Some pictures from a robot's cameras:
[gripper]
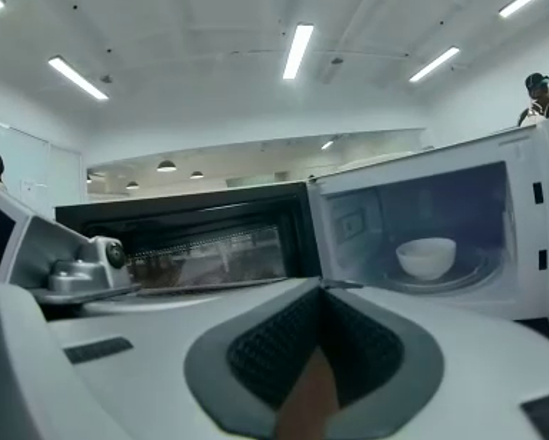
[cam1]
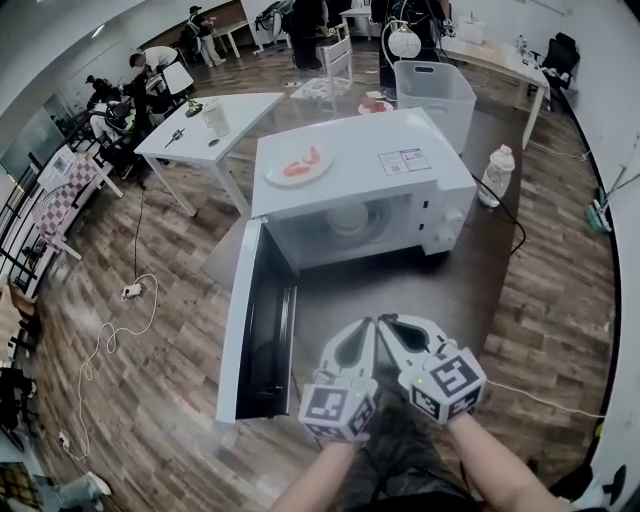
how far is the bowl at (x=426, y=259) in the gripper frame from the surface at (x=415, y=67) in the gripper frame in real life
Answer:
Approximately 4.96 m.
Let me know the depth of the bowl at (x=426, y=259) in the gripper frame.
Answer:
Approximately 0.27 m.
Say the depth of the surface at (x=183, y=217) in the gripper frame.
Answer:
Approximately 0.26 m.
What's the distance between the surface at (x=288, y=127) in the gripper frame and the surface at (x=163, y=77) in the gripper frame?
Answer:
Approximately 2.57 m.
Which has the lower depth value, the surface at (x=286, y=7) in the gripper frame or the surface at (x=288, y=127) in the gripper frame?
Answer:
The surface at (x=286, y=7) in the gripper frame.
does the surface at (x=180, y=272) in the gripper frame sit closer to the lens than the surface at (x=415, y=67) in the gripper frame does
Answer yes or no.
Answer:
Yes.
